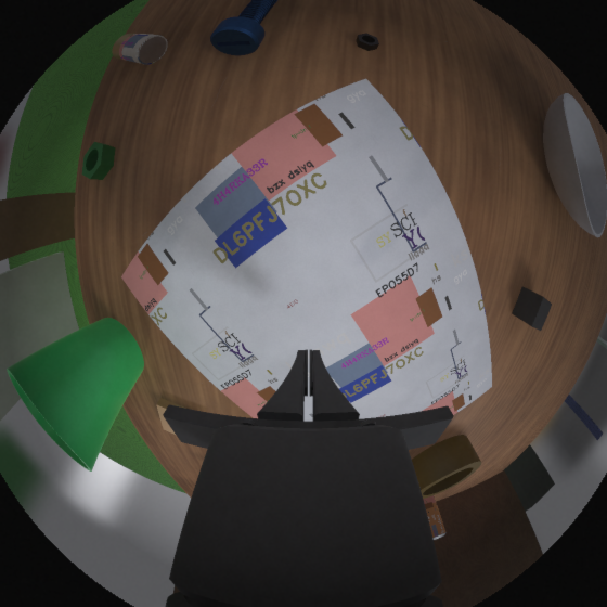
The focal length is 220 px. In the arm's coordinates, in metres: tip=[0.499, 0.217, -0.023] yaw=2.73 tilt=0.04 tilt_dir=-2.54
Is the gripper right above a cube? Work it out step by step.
Cube: at (531, 308)
Where the gripper would land: (307, 327)
Error right in the picture ≈ 0.186 m
Error up in the picture ≈ 0.016 m
Picture right, in the arm's axes = (cos(yaw), sin(yaw)) = (cos(2.73), sin(2.73)) = (-0.916, 0.400)
Picture up, in the arm's axes = (-sin(yaw), cos(yaw)) = (-0.400, -0.916)
Move = error right × picture right + error up × picture up = 0.186 × (-0.916, 0.400) + 0.016 × (-0.400, -0.916) = (-0.177, 0.060) m
Goal = tip + move = (0.499, 0.217) + (-0.177, 0.060) = (0.322, 0.277) m
Length of the move = √((-0.177)² + 0.060²) = 0.187 m
Lined up (within 0.02 m)? 0.187 ≥ 0.02, so no
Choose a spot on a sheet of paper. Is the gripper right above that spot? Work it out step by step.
Sheet of paper: at (322, 266)
Where the gripper would land: (307, 327)
Error right in the picture ≈ 0.008 m
Error up in the picture ≈ 0.037 m
Picture right, in the arm's axes = (cos(yaw), sin(yaw)) = (cos(2.73), sin(2.73)) = (-0.916, 0.400)
Picture up, in the arm's axes = (-sin(yaw), cos(yaw)) = (-0.400, -0.916)
Move = error right × picture right + error up × picture up = 0.008 × (-0.916, 0.400) + 0.037 × (-0.400, -0.916) = (-0.022, -0.031) m
Goal = tip + move = (0.499, 0.217) + (-0.022, -0.031) = (0.477, 0.186) m
Length of the move = √((-0.022)² + (-0.031)²) = 0.038 m
Lined up (within 0.02 m)? 0.038 ≥ 0.02, so no
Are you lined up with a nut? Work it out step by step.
Nut: at (105, 164)
Where the gripper would land: (307, 327)
Error right in the picture ≈ -0.136 m
Error up in the picture ≈ 0.122 m
Picture right, in the arm's axes = (cos(yaw), sin(yaw)) = (cos(2.73), sin(2.73)) = (-0.916, 0.400)
Picture up, in the arm's axes = (-sin(yaw), cos(yaw)) = (-0.400, -0.916)
Move = error right × picture right + error up × picture up = -0.136 × (-0.916, 0.400) + 0.122 × (-0.400, -0.916) = (0.076, -0.166) m
Goal = tip + move = (0.499, 0.217) + (0.076, -0.166) = (0.575, 0.051) m
Length of the move = √(0.076² + (-0.166)²) = 0.183 m
Lined up (within 0.02 m)? 0.183 ≥ 0.02, so no
